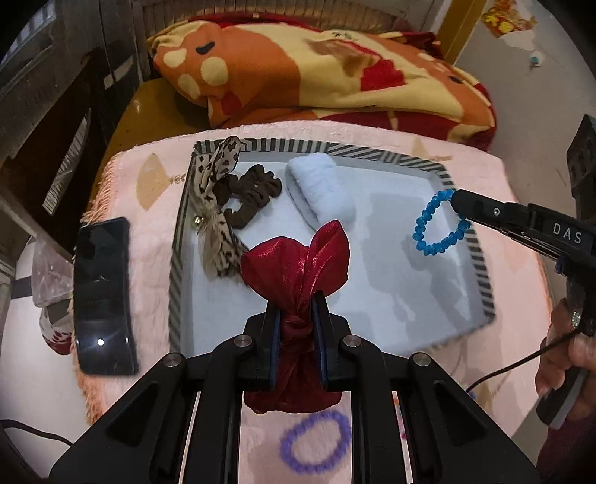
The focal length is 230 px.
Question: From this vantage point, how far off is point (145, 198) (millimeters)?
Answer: 211 millimeters.

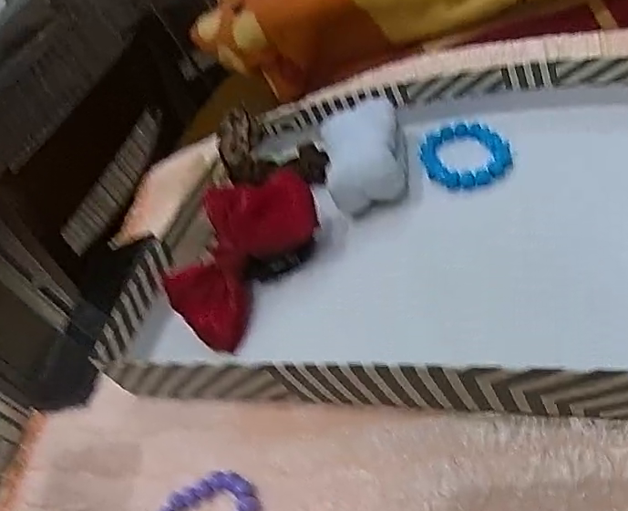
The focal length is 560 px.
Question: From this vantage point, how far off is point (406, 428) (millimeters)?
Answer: 225 millimeters.

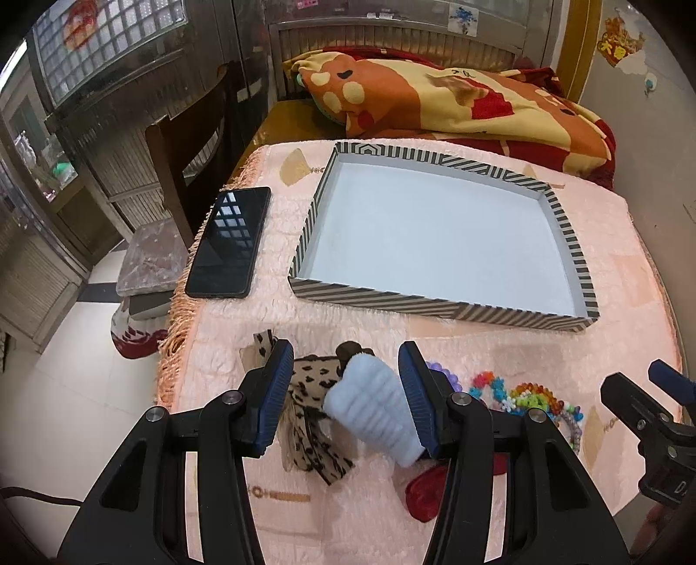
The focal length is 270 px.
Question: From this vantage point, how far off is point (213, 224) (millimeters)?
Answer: 293 millimeters.

